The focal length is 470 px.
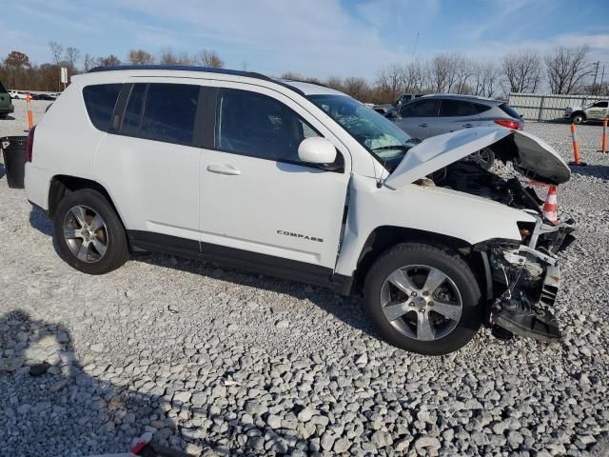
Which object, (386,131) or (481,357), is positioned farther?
(386,131)

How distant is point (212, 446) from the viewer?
258 centimetres

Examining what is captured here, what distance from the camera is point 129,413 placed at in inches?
109

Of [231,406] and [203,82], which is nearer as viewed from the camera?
[231,406]

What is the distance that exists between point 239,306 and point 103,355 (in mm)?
1186

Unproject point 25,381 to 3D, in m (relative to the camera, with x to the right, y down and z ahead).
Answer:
(-1.77, 0.97, 3.02)

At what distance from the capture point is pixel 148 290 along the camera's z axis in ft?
14.3

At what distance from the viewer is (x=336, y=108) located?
3.96 meters

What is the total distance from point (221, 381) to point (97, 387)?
77 centimetres

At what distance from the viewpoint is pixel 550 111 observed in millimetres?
40281

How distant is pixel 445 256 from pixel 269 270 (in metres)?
1.38

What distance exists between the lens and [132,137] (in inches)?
164

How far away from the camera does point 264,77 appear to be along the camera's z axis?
389cm

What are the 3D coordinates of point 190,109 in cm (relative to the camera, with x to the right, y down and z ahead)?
(-96, -100, 400)

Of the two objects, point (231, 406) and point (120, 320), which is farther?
point (120, 320)

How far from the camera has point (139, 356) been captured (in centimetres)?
336

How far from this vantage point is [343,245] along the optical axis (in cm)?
355

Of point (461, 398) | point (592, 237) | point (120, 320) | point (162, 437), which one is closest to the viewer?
point (162, 437)

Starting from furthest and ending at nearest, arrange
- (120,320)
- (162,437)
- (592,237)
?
(592,237) > (120,320) > (162,437)

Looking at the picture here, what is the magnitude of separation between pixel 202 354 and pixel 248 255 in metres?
0.87

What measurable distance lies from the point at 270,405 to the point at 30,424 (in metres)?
1.35

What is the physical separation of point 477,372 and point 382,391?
75cm

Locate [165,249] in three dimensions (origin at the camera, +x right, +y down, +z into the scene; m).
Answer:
(-1.24, 0.19, 4.23)
